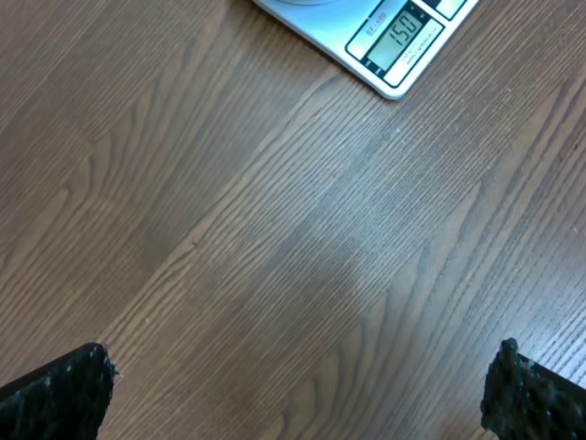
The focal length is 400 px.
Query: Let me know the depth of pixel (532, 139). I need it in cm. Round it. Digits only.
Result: 32
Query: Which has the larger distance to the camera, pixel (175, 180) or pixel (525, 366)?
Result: pixel (175, 180)
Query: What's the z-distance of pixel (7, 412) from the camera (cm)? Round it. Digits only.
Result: 6
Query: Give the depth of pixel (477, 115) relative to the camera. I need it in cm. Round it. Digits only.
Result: 33
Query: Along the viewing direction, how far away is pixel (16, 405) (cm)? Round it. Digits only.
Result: 7
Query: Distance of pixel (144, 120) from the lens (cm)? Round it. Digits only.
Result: 37
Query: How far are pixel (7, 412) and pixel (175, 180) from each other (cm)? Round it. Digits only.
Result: 31
